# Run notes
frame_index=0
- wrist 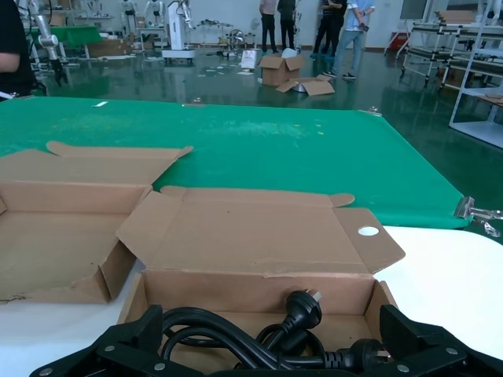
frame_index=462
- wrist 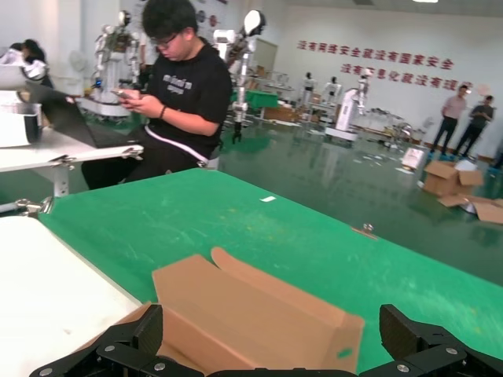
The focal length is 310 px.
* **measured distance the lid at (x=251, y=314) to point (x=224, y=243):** 0.227 m
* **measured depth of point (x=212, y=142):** 1.683 m
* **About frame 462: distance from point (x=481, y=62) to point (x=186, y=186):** 6.853 m
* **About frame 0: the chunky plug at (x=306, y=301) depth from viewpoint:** 0.294 m
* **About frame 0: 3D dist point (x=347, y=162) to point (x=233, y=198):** 0.274 m
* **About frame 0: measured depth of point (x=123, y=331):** 0.115 m
